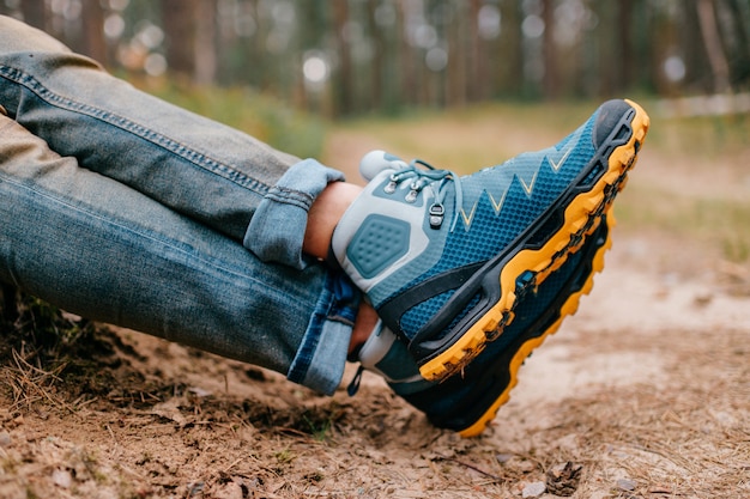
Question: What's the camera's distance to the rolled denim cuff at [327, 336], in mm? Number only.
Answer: 679

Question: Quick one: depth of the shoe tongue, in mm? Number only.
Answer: 732

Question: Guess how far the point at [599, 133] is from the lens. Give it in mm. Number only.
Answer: 659

